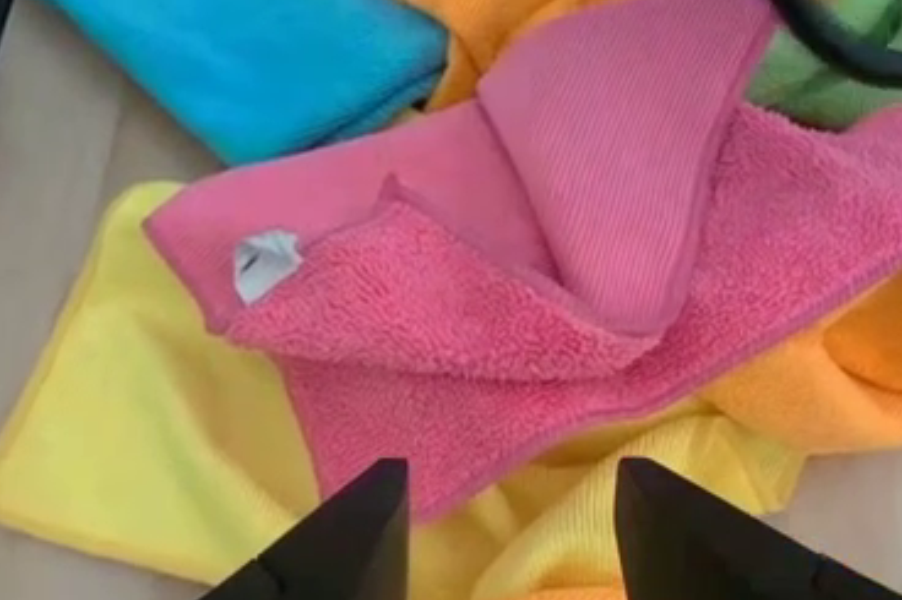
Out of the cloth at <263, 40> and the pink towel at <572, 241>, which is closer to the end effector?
pink towel
